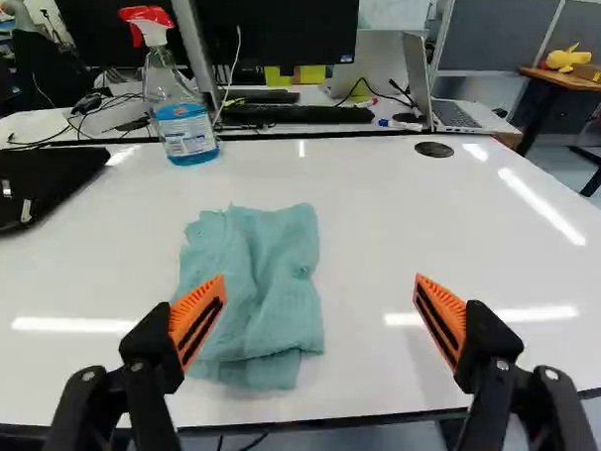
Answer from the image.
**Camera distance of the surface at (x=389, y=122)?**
Around 0.662 m.

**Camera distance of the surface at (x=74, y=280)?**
Around 0.311 m.

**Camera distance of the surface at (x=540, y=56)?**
Around 1.539 m.

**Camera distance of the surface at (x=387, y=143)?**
Around 0.600 m.

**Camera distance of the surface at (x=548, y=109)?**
Around 1.661 m.

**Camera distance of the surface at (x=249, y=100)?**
Around 0.875 m.

